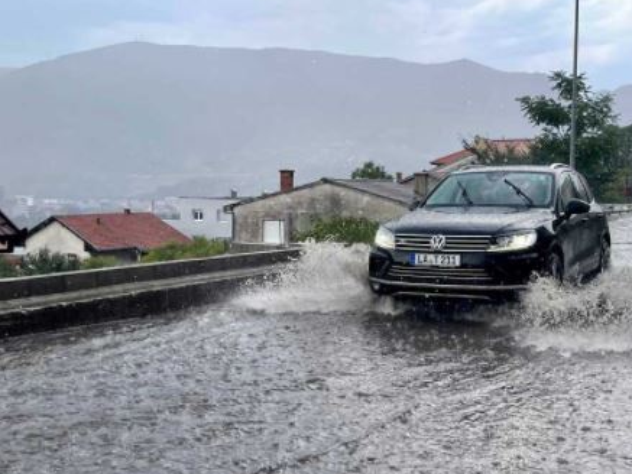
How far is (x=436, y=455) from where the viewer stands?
4218mm

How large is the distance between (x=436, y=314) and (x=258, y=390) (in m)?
3.80

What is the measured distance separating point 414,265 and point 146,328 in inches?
109

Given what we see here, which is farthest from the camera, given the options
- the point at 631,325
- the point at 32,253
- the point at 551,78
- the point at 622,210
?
the point at 32,253

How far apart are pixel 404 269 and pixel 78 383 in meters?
3.75

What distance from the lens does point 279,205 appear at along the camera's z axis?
178 ft

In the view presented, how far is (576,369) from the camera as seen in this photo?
20.5 ft

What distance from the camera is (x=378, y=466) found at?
13.4 feet

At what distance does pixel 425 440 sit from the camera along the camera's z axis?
177 inches

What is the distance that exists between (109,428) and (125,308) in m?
4.49

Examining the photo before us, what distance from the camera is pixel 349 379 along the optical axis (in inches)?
237

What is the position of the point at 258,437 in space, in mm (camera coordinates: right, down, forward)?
(-317, 1107, 4581)

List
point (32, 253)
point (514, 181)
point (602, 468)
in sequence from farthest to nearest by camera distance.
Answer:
point (32, 253), point (514, 181), point (602, 468)

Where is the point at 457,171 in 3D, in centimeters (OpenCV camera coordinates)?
(182, -85, 1051)

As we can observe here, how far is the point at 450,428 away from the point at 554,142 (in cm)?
3387

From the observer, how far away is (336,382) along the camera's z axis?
5.92m

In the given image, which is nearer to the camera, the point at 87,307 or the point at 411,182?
the point at 87,307

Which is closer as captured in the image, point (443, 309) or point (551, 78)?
point (443, 309)

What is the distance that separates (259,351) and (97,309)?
8.23 ft

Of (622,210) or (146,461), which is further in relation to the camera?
(622,210)

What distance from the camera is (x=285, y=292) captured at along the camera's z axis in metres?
10.7

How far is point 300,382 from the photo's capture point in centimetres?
593

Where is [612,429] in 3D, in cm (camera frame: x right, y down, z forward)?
(172, 112, 465)
